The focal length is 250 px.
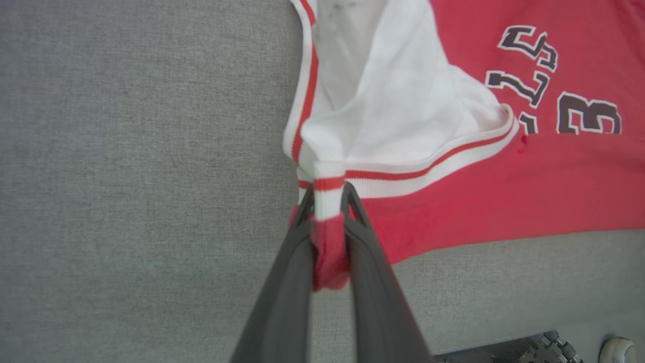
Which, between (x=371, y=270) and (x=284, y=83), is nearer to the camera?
(x=371, y=270)

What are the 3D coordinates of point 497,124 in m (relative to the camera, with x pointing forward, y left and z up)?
(0.146, -0.107, 0.029)

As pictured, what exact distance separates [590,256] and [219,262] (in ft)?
0.969

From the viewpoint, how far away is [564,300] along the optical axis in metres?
0.194

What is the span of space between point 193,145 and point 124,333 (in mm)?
114

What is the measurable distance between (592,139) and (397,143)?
0.199 metres

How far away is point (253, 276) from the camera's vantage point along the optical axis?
0.145 m

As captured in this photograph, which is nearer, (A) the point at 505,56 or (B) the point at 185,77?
(B) the point at 185,77

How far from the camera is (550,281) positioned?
188 millimetres

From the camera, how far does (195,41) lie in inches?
5.50

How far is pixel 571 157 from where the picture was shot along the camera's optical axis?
180 millimetres

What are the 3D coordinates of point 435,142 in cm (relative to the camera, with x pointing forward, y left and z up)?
(11.7, -5.5, 1.4)

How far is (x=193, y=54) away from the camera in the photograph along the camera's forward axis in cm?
13.9

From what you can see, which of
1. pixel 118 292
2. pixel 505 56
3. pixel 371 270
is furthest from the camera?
pixel 505 56

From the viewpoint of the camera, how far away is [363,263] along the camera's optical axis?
68mm

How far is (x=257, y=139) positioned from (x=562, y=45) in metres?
0.244

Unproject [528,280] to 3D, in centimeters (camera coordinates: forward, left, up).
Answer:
(18.3, -16.1, -8.4)

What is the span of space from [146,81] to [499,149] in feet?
0.695

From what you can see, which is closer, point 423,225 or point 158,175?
point 158,175

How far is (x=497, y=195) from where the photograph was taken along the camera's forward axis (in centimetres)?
17.1

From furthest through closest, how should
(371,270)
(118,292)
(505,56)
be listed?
(505,56), (118,292), (371,270)

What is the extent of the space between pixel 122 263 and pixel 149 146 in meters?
0.066

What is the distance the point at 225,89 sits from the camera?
0.141 metres
